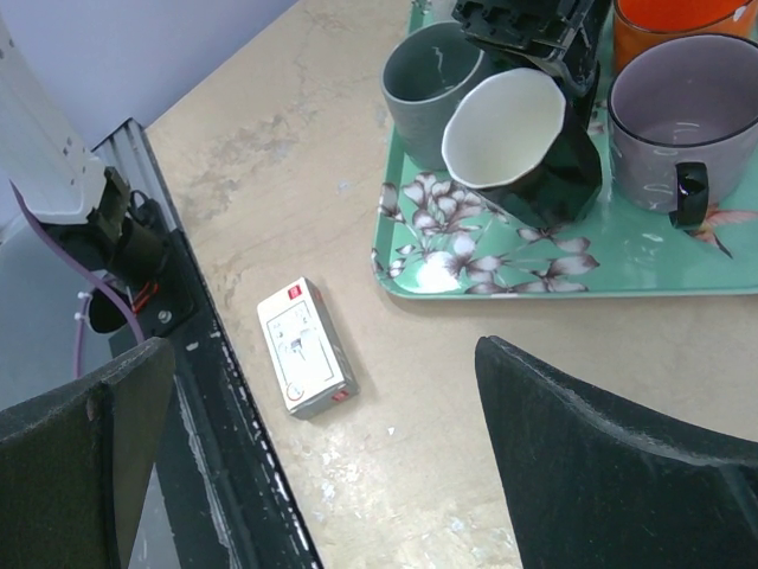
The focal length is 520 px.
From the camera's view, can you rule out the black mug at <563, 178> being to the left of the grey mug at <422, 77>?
yes
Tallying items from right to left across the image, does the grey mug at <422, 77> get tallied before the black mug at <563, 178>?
no
